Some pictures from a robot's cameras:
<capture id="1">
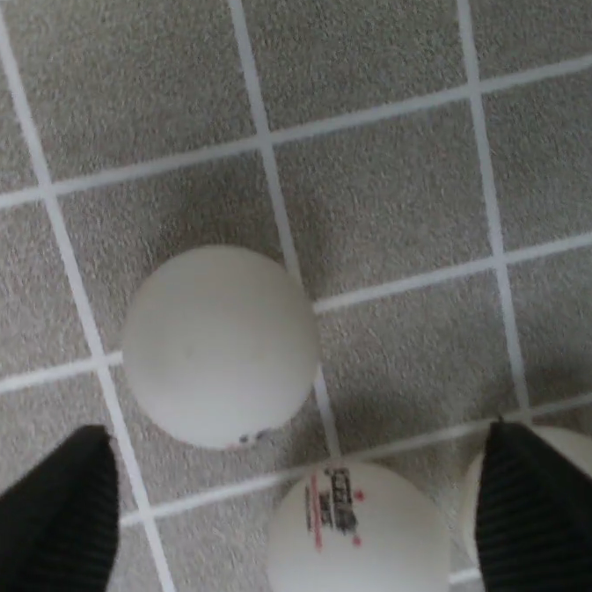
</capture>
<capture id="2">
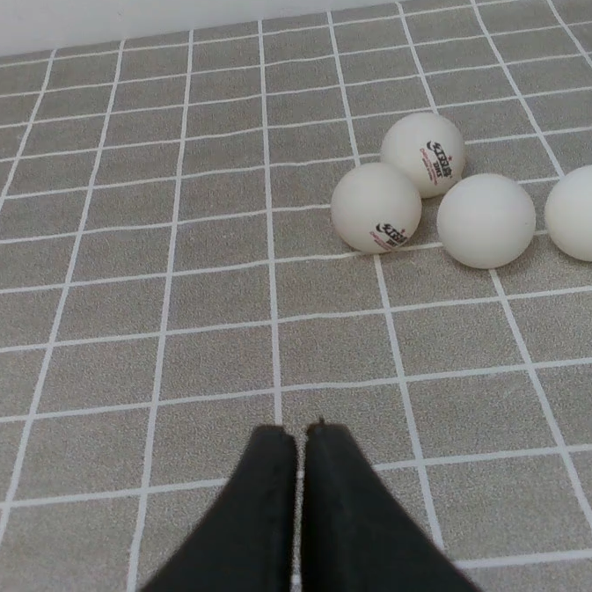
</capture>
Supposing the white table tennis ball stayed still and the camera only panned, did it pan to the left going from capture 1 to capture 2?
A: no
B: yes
B
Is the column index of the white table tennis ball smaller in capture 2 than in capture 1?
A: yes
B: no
B
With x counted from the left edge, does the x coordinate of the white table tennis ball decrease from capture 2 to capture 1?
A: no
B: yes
B
